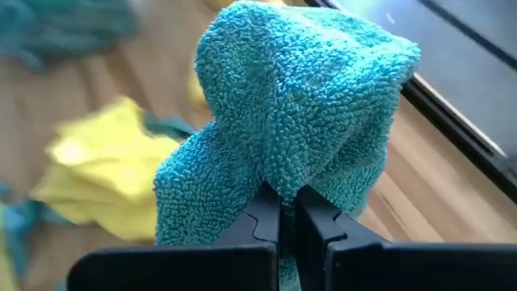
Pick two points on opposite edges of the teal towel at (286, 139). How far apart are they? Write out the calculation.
Actual size ≈ 7.9 cm
Edge pixels: (214, 116), (382, 170)
Size in the image = sqrt((382 - 214)^2 + (170 - 116)^2) = 176 px
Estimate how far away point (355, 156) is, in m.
0.107
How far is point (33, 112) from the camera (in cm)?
40.6
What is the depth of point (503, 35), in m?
1.502
